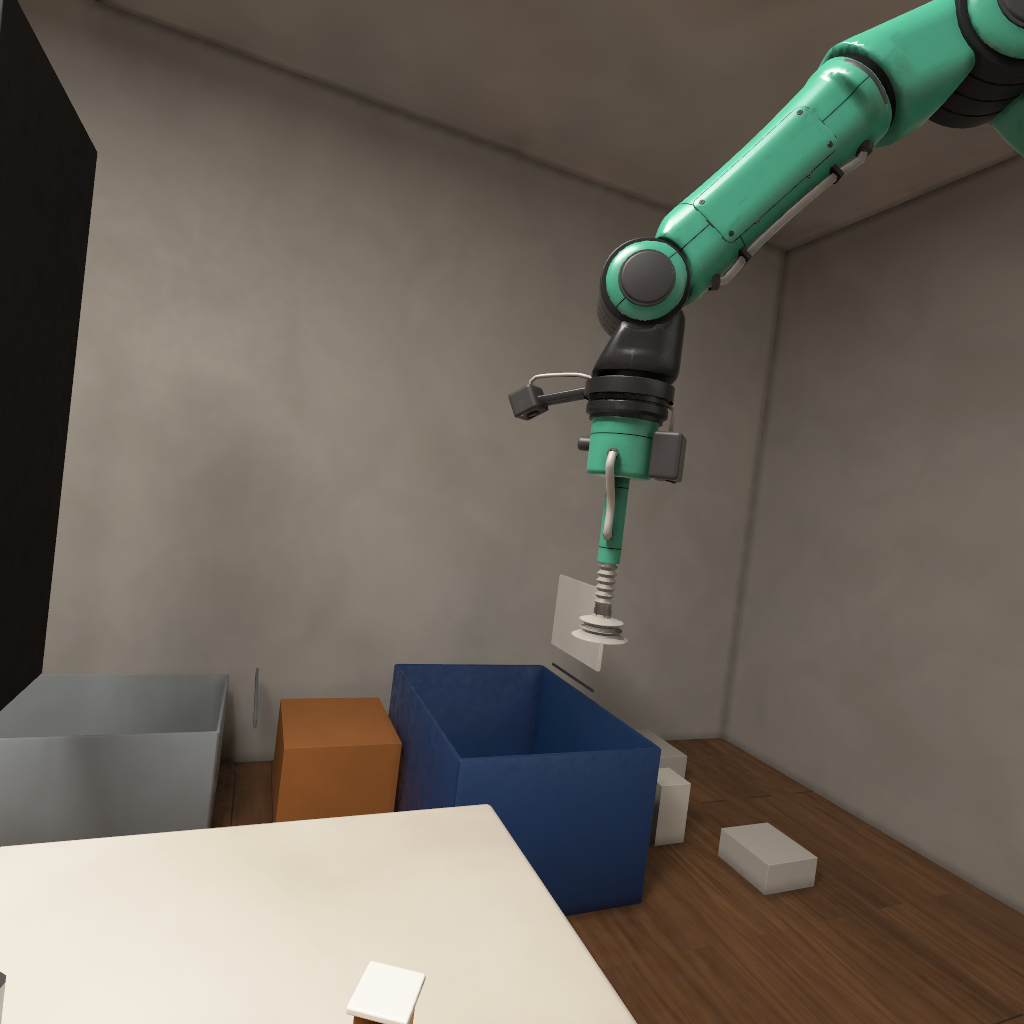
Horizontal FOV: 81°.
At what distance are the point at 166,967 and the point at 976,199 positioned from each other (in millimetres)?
3296

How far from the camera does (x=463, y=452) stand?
2677 millimetres

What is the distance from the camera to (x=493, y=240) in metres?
2.665

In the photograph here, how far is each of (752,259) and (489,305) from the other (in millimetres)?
1543

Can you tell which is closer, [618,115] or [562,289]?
[618,115]

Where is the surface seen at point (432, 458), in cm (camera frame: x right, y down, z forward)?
(-34.6, -23.3, 262.6)

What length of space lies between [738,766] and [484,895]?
2.689 m

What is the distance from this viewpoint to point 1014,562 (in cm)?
215.1

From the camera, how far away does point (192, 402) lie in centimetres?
226.3

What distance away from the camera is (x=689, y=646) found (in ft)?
10.582

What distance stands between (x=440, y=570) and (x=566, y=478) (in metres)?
0.743

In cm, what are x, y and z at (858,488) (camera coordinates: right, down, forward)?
(157.7, -10.7, 274.5)

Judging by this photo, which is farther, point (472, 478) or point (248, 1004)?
point (472, 478)

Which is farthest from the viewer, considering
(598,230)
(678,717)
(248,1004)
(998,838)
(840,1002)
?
(678,717)

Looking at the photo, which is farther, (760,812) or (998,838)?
(760,812)

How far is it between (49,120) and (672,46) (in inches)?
70.76

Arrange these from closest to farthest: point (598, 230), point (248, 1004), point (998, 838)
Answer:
1. point (248, 1004)
2. point (998, 838)
3. point (598, 230)

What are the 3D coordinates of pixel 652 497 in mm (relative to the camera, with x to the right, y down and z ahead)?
(716, -74, 3073)

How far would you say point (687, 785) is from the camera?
220.4cm

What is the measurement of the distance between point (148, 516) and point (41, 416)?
3.467ft

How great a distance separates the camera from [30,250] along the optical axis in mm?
1118

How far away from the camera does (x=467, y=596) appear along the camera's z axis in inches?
107.44

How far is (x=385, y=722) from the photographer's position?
7.298 ft
